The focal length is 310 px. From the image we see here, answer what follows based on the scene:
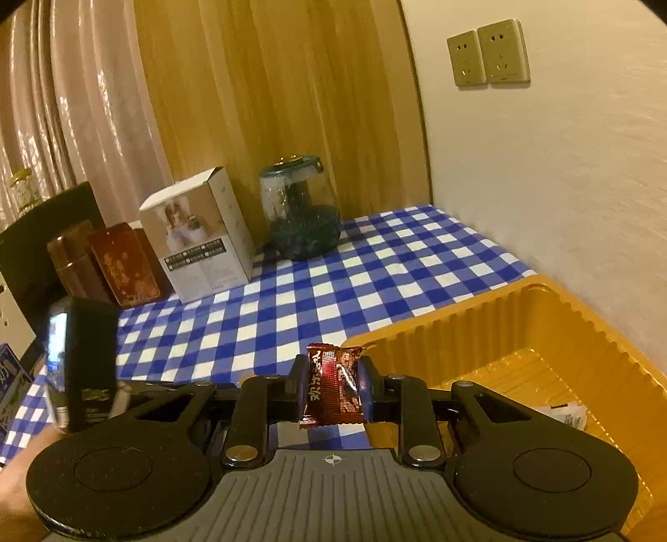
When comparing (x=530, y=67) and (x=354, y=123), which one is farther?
(x=354, y=123)

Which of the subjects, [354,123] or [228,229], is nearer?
[228,229]

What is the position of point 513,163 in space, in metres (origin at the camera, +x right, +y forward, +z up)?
(0.252, 0.355, 0.173)

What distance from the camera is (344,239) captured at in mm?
574

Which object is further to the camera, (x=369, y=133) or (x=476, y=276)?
(x=369, y=133)

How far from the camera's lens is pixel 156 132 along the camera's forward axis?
1163 millimetres

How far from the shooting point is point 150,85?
42.3cm

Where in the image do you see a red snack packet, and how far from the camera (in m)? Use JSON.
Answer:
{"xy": [332, 390], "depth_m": 0.130}

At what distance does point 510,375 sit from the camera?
251 mm

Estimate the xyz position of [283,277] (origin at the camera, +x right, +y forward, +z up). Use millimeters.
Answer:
(-78, 505, 18)

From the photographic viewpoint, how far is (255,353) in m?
0.361

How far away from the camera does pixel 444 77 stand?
42.6 centimetres

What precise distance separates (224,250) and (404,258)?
0.284 metres

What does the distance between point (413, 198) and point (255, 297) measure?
0.402m

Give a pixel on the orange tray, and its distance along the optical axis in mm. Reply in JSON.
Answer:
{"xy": [542, 329], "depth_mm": 252}

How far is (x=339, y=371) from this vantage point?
0.135 metres

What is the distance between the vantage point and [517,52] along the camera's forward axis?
0.798 ft

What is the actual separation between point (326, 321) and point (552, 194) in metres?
0.330

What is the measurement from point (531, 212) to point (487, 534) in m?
0.428
